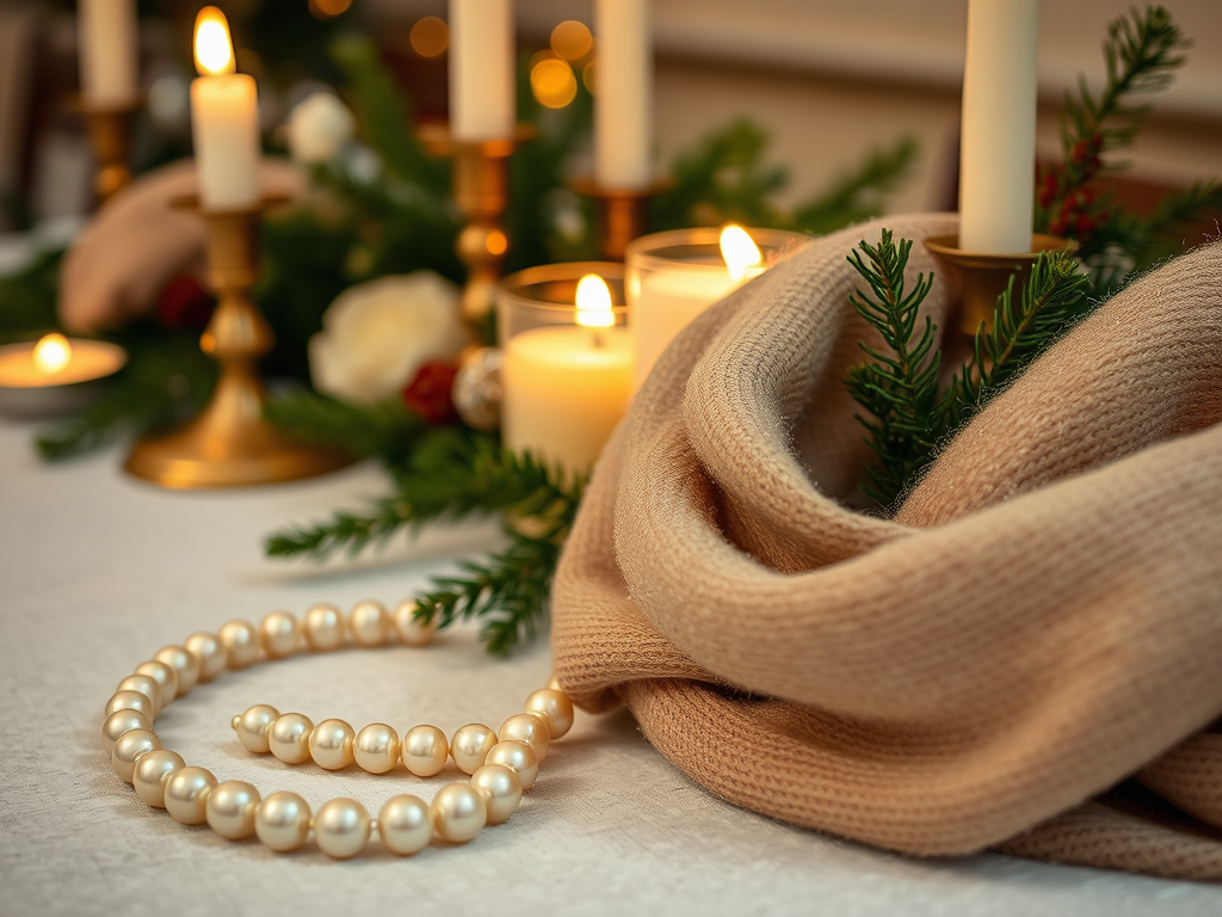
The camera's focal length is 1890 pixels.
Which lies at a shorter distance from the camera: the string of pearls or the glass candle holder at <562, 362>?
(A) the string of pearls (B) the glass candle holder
A
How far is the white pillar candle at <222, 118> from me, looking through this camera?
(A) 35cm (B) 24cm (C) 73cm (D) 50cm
C
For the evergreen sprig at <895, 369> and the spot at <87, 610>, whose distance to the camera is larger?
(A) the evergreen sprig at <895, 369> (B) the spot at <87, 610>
B
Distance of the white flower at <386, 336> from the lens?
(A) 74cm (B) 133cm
A
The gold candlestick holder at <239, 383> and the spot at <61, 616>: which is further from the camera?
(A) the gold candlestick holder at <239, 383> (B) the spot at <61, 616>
A
